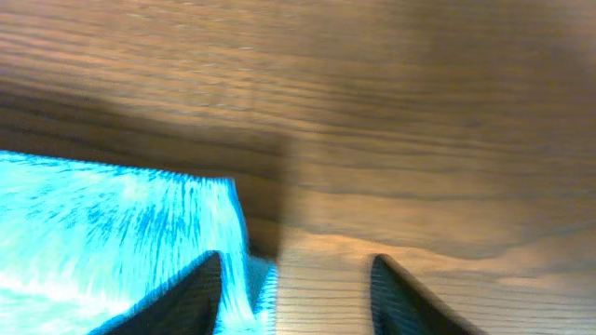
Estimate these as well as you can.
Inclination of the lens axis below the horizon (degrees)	87
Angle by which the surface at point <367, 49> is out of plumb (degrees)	90
